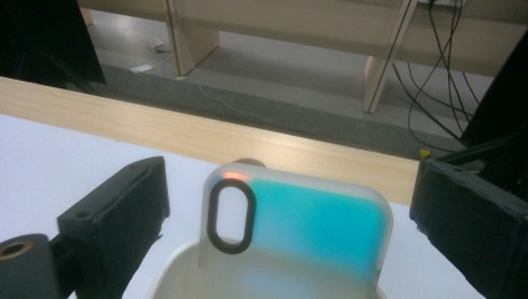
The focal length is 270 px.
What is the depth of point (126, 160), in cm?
29.3
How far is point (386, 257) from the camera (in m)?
0.230
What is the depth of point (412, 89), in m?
1.817
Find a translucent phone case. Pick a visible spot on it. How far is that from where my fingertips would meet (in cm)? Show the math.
Where the fingertips would meet: pixel (285, 165), depth ≈ 11.2 cm
Translucent phone case: pixel (306, 252), depth ≈ 11.2 cm
Forward = object depth - fingertip depth = 11.2 - 11.2 = 0.0 cm
Right of the fingertips ≈ 0.9 cm
Down from the fingertips ≈ 3.6 cm
Total distance = √(forward² + right² + down²) = √(0.0² + 0.9² + 3.6²) = 3.7 cm
